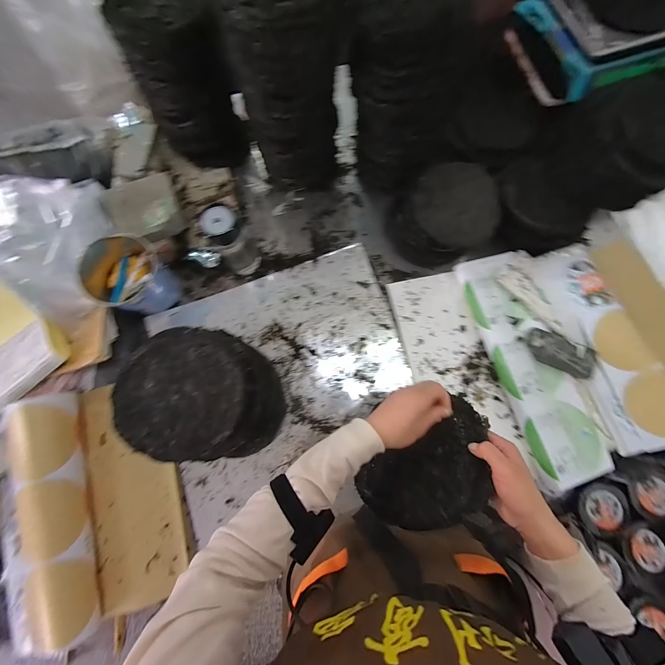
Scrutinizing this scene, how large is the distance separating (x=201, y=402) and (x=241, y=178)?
1.964 feet

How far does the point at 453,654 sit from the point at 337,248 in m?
0.68

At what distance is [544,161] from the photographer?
637mm

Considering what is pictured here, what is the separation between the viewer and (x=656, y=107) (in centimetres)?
52.1

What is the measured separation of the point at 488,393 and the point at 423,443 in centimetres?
31.2

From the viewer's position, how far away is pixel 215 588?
0.857ft

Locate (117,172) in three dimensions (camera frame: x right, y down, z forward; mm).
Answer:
(-525, -391, 687)

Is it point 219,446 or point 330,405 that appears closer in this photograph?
point 219,446

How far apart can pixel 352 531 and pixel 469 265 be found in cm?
61.3

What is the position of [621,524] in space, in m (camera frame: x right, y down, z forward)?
(1.162, 0.772, 1.133)

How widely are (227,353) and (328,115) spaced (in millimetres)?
553

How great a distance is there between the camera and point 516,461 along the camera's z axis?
0.35 meters

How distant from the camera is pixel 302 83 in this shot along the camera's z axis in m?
0.52

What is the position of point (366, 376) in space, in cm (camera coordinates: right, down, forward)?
(7.7, 10.0, 64.3)

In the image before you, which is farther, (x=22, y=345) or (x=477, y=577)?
(x=22, y=345)

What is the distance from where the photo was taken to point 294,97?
0.54 meters

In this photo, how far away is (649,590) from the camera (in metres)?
1.18

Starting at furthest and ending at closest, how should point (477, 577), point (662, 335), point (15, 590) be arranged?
point (662, 335)
point (15, 590)
point (477, 577)

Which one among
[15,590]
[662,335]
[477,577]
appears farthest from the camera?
[662,335]

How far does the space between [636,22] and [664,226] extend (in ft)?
1.53

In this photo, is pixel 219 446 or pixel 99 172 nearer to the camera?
pixel 219 446

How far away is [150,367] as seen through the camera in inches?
17.25

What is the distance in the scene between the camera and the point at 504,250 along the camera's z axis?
0.68 meters
